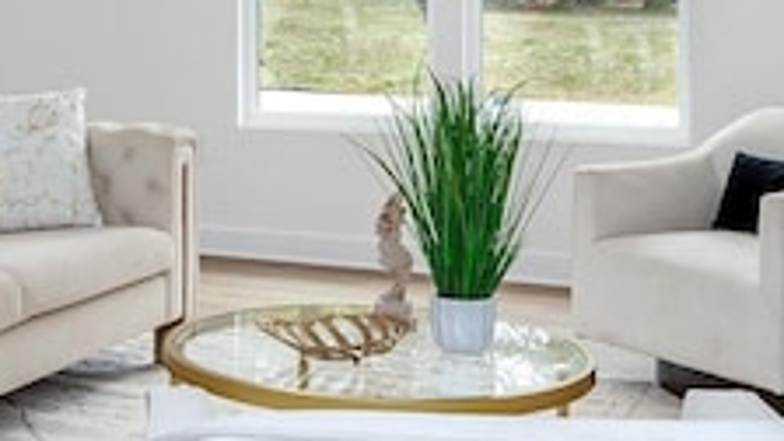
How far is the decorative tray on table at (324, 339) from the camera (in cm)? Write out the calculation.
Edge pixels: (255, 325), (411, 329)
Real span ≈ 33.3 cm
Apparent span = √((411 - 255)² + (329 - 325)²) = 156 px
Focal length ≈ 1480 px
Distance from the camera = focal length · real span / apparent span = 1480 · 33.3 / 156 = 315.9 cm
